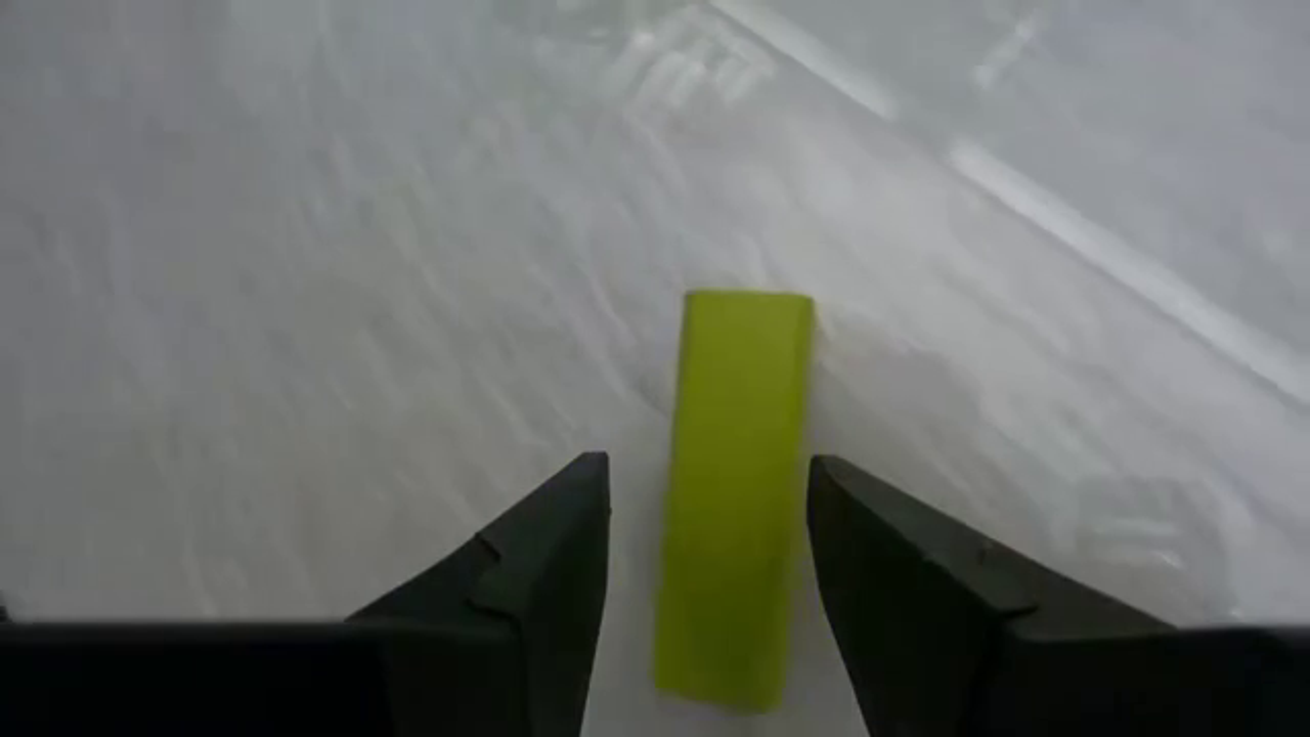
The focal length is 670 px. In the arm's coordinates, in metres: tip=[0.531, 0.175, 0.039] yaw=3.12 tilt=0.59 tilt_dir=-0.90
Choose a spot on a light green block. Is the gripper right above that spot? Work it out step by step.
Light green block: at (731, 492)
Going straight down, the gripper lands at: (745, 476)
Offset right in the picture ≈ -0.003 m
Offset up in the picture ≈ -0.003 m
Picture right, in the arm's axes = (cos(yaw), sin(yaw)) = (cos(3.12), sin(3.12)) = (-1.000, 0.022)
Picture up, in the arm's axes = (-sin(yaw), cos(yaw)) = (-0.022, -1.000)
Move = offset right · picture right + offset up · picture up = -0.003 · (-1.000, 0.022) + (-0.003) · (-0.022, -1.000) = (0.003, 0.003) m
New position = tip + move = (0.531, 0.175) + (0.003, 0.003) = (0.534, 0.178) m
Distance to move = √(0.003² + 0.003²) = 0.004 m
Lined up (within 0.02 m)? 0.004 < 0.02, so yes
